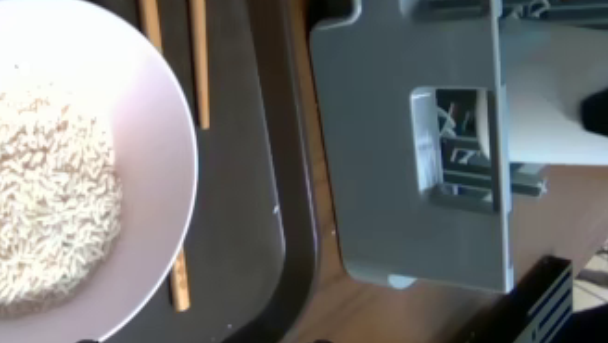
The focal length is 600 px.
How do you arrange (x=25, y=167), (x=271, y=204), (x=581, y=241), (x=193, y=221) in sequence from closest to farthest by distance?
1. (x=25, y=167)
2. (x=193, y=221)
3. (x=271, y=204)
4. (x=581, y=241)

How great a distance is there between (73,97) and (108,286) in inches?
2.82

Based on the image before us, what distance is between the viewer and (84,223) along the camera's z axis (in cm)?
21.9

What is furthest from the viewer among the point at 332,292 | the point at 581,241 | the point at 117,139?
the point at 581,241

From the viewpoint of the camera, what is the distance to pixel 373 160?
338 mm

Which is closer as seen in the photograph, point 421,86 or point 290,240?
point 421,86

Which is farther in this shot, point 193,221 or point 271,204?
point 271,204

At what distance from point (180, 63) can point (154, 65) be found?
0.06 meters

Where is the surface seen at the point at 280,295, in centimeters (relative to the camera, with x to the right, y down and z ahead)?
(-1.4, 6.9, 33.8)

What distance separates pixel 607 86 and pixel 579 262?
1.523 ft

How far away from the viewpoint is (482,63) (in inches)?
11.09

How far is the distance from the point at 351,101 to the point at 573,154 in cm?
10.9

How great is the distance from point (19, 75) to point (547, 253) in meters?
0.56

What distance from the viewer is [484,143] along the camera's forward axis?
304mm

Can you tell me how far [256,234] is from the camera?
0.32 m

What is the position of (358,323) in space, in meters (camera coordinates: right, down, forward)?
(0.034, 0.099, 0.408)

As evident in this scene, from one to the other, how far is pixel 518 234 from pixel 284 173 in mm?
327

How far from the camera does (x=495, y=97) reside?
0.29m

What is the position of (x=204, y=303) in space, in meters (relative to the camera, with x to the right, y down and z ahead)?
(-0.050, 0.066, 0.299)

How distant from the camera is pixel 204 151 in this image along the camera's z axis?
0.933 feet

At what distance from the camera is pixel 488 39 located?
0.28 metres

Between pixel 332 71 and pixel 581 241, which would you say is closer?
pixel 332 71

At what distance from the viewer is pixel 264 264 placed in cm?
32.8
